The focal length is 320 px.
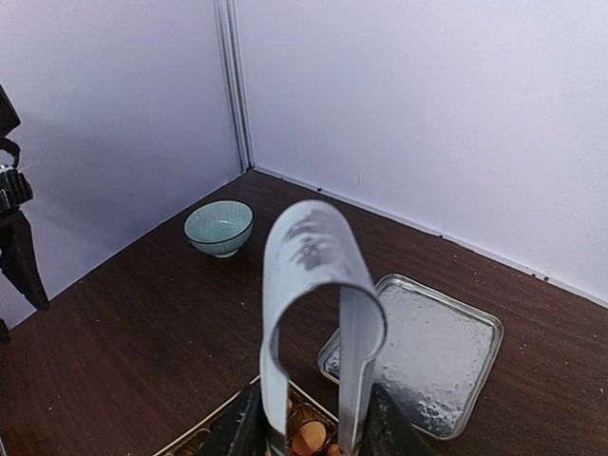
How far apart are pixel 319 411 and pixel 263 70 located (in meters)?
0.61

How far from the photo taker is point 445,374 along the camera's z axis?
323 mm

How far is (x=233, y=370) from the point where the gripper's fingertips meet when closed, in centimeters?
29.6

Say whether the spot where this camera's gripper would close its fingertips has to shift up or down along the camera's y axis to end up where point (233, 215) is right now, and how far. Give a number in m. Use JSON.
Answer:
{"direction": "up", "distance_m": 0.072}

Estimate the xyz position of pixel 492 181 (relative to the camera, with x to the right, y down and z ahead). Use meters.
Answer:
(0.283, -0.068, 0.438)

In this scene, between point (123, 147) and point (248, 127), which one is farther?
point (248, 127)

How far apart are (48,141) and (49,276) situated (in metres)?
0.25

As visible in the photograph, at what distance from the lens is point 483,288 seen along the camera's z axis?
42.4 centimetres

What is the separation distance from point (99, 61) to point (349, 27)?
1.405 ft

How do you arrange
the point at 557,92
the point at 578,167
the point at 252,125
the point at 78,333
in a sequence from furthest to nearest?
the point at 252,125 → the point at 78,333 → the point at 578,167 → the point at 557,92

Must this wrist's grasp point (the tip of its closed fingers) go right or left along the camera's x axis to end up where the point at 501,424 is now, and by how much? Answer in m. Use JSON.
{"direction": "right", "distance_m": 0.210}

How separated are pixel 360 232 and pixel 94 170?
1.610ft

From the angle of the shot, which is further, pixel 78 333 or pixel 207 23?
pixel 207 23

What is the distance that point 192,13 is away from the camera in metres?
0.52

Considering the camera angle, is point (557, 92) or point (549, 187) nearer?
point (557, 92)

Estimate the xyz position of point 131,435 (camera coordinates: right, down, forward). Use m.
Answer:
(-0.199, 0.236, 0.271)

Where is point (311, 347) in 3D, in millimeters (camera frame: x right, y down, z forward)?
(3, 147, 373)

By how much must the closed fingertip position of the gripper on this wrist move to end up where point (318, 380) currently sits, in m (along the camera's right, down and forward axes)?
(0.010, 0.120, 0.243)

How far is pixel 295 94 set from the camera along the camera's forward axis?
59.2 centimetres

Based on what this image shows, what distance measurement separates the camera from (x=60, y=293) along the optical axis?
443mm

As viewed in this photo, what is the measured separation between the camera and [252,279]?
0.47 metres

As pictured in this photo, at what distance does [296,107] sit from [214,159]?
0.23 m

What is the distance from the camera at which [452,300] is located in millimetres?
403

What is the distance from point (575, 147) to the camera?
32.8 cm

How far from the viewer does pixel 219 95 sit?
0.66 meters

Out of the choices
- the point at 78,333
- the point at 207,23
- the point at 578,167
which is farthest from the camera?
the point at 207,23

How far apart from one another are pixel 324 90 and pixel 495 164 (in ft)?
1.05
